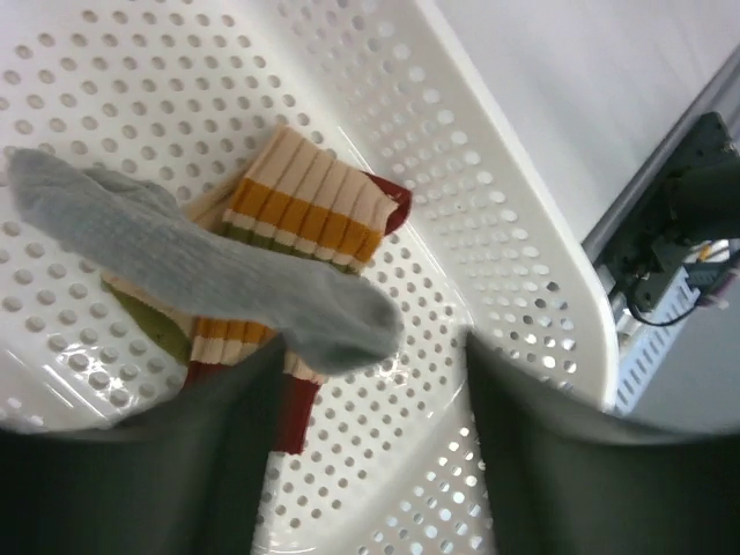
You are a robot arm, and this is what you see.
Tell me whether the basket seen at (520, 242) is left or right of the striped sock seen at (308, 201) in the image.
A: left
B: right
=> B
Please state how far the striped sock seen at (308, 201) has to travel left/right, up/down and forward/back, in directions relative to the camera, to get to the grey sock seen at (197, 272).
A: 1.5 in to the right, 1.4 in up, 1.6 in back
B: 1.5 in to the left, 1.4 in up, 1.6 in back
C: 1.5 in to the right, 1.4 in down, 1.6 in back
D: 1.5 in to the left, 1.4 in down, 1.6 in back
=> D
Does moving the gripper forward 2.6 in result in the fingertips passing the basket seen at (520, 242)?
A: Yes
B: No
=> B
